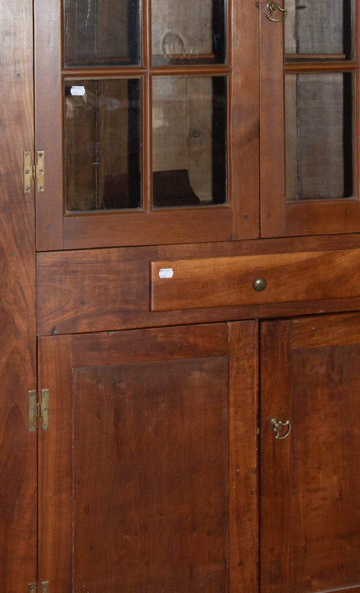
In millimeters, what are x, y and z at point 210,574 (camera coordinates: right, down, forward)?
(69, 619, 2556)

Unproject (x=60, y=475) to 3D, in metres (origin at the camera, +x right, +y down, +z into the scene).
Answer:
(-0.25, 0.38, 2.42)

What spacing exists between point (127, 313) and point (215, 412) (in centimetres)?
30

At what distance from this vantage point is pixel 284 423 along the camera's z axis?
254 centimetres

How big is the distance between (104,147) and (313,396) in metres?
0.74

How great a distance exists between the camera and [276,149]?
2.46 meters

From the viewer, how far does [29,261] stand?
7.68ft

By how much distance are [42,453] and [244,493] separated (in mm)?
470

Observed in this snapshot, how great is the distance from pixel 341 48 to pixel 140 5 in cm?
48

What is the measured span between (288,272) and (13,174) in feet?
2.11

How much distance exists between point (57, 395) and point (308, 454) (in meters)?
0.60

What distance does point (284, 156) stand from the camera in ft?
8.09

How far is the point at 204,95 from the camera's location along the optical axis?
95.7 inches

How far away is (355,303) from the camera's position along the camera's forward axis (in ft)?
8.39

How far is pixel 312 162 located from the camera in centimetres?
253

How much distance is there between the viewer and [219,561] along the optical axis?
2558 mm

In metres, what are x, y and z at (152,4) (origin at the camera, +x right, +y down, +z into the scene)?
(-0.06, -0.63, 2.40)

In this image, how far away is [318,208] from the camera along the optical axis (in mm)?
2495
